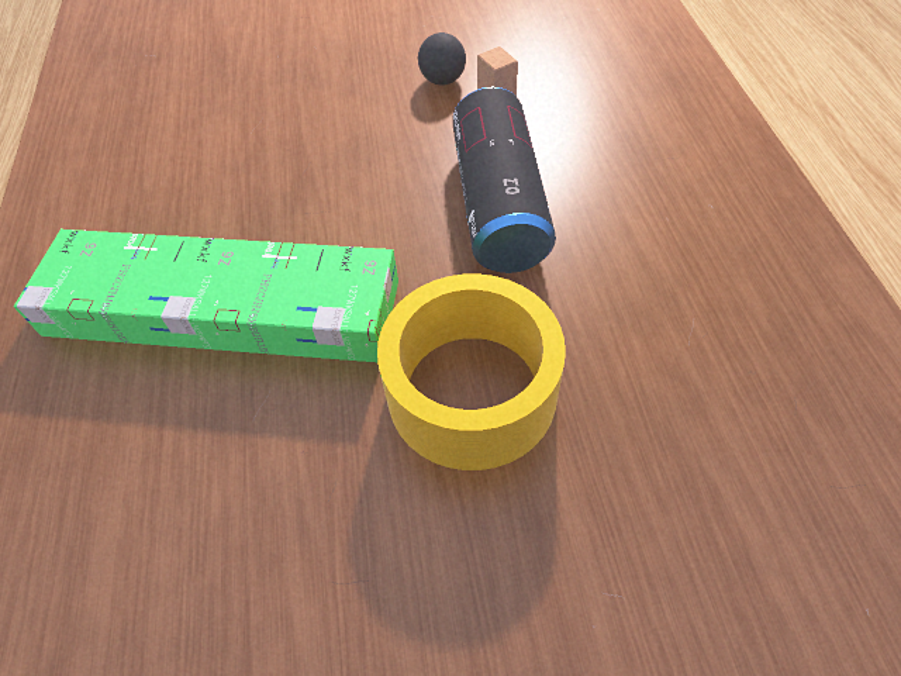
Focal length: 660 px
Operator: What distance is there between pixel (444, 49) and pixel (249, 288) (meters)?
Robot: Approx. 0.262 m
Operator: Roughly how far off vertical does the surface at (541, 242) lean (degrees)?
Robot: Approx. 0 degrees
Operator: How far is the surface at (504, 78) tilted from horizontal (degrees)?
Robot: Approx. 90 degrees
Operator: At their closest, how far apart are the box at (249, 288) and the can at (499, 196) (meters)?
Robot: Approx. 0.049 m
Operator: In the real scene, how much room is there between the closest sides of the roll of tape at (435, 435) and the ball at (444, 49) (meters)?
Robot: Approx. 0.234 m
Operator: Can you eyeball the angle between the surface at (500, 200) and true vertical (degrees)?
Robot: Approx. 74 degrees
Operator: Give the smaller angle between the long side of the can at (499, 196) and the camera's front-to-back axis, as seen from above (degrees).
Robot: Approx. 2 degrees
